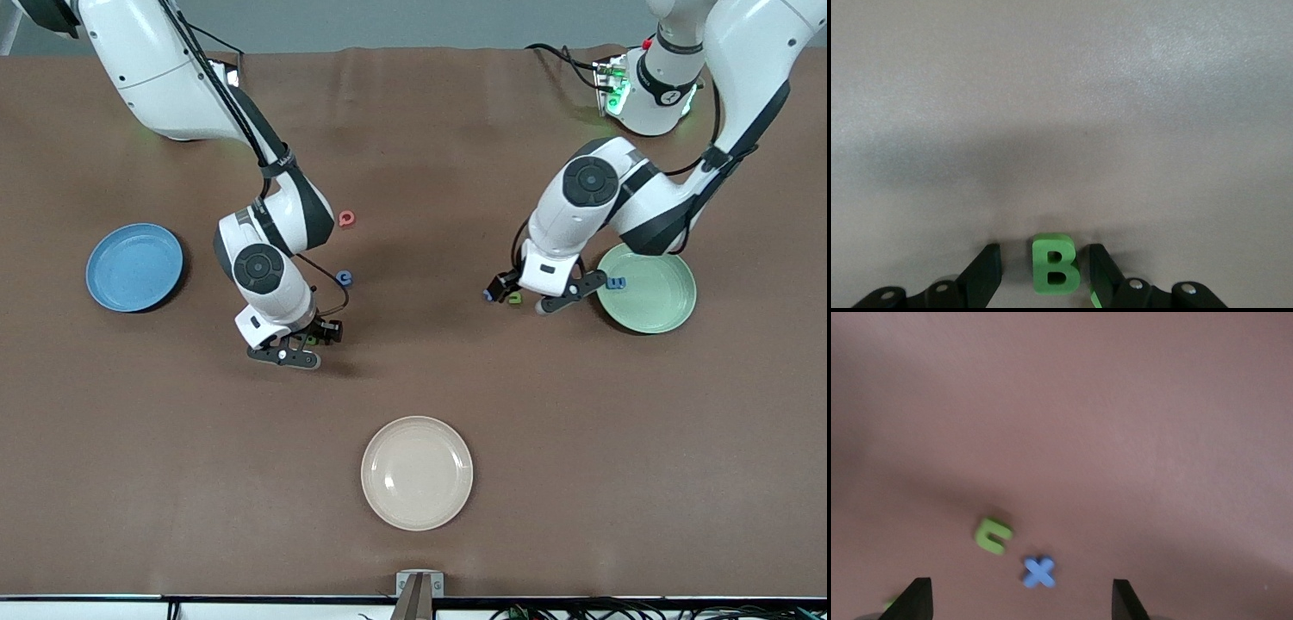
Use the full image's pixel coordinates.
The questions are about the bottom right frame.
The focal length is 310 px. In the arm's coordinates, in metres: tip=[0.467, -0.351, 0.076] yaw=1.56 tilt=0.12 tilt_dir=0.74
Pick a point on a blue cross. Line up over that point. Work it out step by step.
Blue cross: pixel (1040, 572)
Where the gripper would land: (1019, 540)
Offset right in the picture ≈ 0.016 m
Offset up in the picture ≈ -0.026 m
Picture right, in the arm's axes = (cos(yaw), sin(yaw)) = (cos(1.56), sin(1.56)) = (0.011, 1.000)
Picture up, in the arm's axes = (-sin(yaw), cos(yaw)) = (-1.000, 0.011)
Move = offset right × picture right + offset up × picture up = 0.016 × (0.011, 1.000) + (-0.026) × (-1.000, 0.011) = (0.026, 0.016) m
Target = tip + move = (0.467, -0.351) + (0.026, 0.016) = (0.493, -0.335) m
Length of the move = √(0.026² + 0.016²) = 0.031 m
Lined up before the move (within 0.02 m)? 0.031 ≥ 0.02, so no
